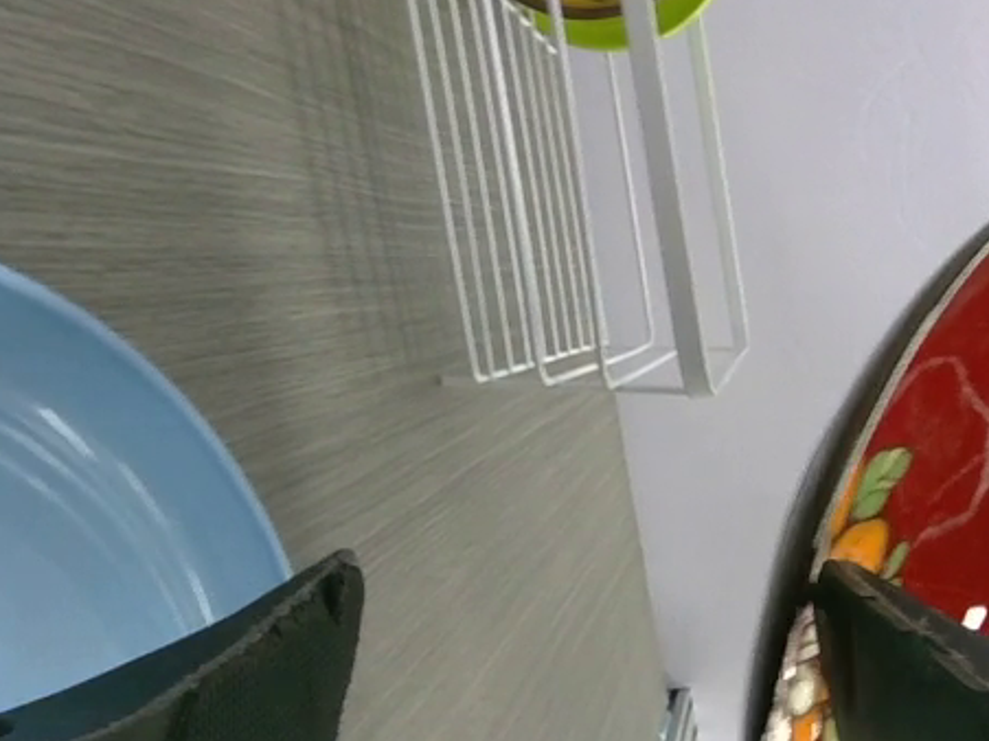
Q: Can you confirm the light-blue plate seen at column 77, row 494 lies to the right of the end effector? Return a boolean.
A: False
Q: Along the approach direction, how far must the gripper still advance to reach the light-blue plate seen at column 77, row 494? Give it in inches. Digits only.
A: 0.6
